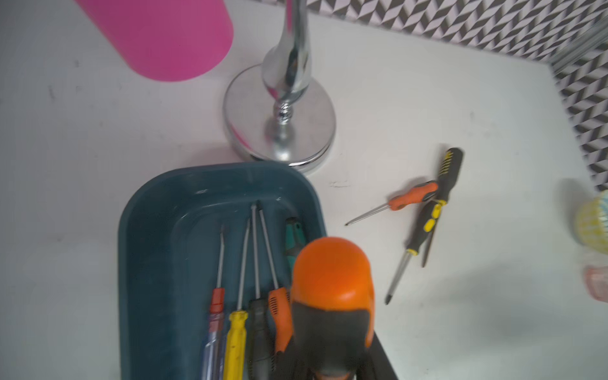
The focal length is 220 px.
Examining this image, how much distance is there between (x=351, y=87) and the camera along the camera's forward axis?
0.369 metres

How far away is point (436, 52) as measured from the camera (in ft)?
1.452

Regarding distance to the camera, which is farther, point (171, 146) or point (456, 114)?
point (456, 114)

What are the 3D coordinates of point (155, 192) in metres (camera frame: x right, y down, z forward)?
(-0.131, 0.003, 0.204)

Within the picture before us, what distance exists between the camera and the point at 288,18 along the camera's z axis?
6.95 inches

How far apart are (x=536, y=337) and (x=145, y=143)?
0.609 meters

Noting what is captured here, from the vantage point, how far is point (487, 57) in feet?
1.563

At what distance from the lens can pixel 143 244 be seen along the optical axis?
0.655ft

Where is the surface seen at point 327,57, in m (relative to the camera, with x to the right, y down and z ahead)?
(0.043, -0.212, 0.379)

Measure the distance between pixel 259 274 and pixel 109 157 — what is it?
0.208 m

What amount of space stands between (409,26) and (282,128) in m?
0.351

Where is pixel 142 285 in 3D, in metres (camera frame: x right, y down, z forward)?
(-0.135, 0.077, 0.191)

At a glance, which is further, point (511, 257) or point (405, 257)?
point (511, 257)

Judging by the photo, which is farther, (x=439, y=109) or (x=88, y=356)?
(x=439, y=109)

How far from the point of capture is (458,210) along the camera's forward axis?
1.099ft

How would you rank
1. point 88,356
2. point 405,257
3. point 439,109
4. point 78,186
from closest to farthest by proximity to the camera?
point 88,356 < point 78,186 < point 405,257 < point 439,109

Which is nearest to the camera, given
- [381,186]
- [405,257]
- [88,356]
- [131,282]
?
[131,282]

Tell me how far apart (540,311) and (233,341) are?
0.464m

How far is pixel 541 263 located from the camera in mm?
336

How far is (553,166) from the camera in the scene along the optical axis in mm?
415

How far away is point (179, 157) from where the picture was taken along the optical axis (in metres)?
0.276

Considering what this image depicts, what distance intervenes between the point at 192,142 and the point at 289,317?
22.6 cm

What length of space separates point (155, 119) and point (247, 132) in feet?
0.369
